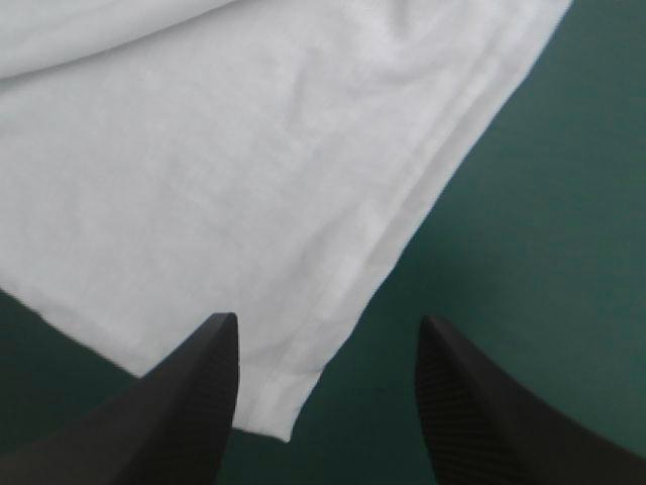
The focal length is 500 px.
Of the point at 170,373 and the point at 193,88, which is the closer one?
the point at 170,373

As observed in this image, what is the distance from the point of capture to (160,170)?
0.728 ft

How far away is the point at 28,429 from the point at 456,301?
206 mm

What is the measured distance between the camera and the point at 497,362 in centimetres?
20.7

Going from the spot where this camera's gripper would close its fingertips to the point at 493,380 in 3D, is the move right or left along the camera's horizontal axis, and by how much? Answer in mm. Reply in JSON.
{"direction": "right", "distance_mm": 29}

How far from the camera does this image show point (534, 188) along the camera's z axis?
0.668 ft

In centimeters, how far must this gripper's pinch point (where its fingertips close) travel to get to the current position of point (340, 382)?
10.1

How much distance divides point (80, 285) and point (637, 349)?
237mm

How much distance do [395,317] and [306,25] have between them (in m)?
0.129

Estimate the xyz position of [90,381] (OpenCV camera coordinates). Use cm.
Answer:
(-10.6, 7.5, 23.1)

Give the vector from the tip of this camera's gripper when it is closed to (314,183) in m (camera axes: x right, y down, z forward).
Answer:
(-0.004, -0.047, 0.084)

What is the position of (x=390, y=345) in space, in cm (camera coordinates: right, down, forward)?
(2.9, 5.4, 21.3)

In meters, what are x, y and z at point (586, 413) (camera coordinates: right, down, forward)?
(0.107, 0.078, 0.203)

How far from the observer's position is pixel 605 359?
201 millimetres

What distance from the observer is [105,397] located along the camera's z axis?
0.230 m

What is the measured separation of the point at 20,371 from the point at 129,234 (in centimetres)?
8.6

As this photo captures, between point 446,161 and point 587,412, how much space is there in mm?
116

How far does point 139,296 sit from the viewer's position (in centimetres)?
22.1

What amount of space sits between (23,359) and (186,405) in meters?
0.196

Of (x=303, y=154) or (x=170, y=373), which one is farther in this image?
(x=303, y=154)

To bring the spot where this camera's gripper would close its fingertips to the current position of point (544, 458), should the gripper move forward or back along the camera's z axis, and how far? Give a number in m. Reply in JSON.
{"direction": "back", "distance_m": 0.056}

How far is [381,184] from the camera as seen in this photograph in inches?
8.10

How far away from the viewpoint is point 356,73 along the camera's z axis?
208 millimetres

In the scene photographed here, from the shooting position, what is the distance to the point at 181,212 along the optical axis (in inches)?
8.67

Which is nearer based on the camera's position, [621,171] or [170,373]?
[170,373]
